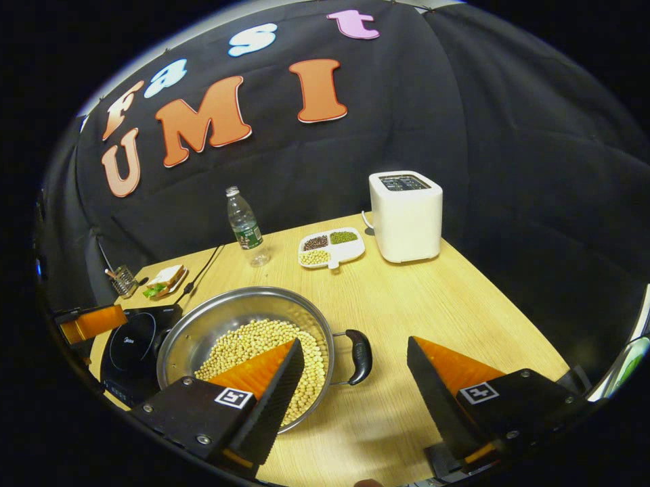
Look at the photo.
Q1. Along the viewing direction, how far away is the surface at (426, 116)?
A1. ~57.6 cm

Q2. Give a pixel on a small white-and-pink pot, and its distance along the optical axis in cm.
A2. not found

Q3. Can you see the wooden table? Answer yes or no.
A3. yes

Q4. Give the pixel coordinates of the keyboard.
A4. not in view

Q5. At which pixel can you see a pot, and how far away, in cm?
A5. (241, 318), 33.0 cm

